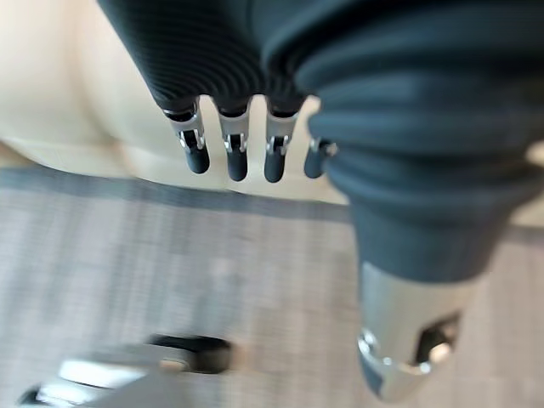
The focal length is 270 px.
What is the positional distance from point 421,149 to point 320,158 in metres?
0.096

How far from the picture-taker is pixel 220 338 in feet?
1.915

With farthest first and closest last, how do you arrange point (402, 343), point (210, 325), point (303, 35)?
point (210, 325) → point (402, 343) → point (303, 35)

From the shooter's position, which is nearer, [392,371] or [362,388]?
[392,371]

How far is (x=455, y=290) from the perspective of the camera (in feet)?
0.213

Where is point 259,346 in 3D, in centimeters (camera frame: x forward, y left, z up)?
(59.3, 4.0, -28.1)

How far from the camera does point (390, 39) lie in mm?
45

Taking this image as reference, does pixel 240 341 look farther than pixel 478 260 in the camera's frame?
Yes

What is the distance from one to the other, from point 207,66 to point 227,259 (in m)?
0.562

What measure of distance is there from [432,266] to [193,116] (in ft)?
0.411

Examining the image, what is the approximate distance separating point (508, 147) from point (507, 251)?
914mm

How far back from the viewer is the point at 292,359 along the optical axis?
60.0cm

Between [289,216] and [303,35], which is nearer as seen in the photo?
[303,35]

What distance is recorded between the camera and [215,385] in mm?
570

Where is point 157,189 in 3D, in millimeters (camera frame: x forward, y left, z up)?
(626, 282, 73)

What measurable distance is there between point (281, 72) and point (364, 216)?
0.131 ft

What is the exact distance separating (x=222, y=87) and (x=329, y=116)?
0.146 feet

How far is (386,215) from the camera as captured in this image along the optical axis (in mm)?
59

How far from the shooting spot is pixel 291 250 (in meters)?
0.635

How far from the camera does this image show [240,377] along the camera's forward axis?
1.901 feet

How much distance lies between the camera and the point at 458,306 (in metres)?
0.071

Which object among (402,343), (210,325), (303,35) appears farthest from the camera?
(210,325)

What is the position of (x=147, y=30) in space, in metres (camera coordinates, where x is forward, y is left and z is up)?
(0.063, 0.031, 0.045)
